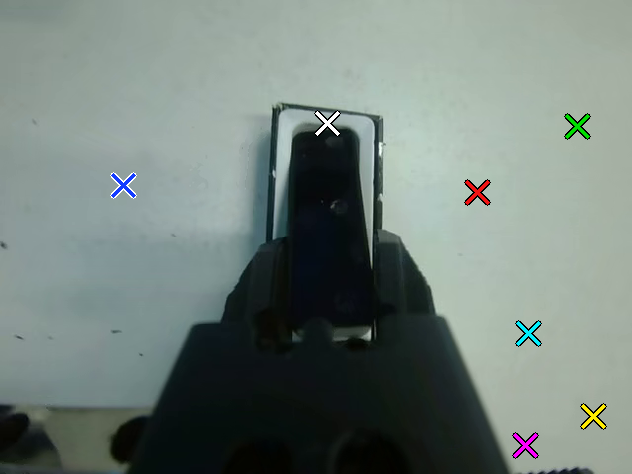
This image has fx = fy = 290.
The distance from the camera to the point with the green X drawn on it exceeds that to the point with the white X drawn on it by seven centimetres.
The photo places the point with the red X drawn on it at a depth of seventeen centimetres.
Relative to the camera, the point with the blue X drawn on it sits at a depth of thirteen centimetres.
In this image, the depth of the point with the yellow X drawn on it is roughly eighteen centimetres.
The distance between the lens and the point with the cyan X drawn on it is seventeen centimetres.
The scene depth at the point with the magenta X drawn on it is seventeen centimetres.
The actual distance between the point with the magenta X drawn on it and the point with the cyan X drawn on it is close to six centimetres.
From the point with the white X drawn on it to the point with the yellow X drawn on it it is twenty-four centimetres.
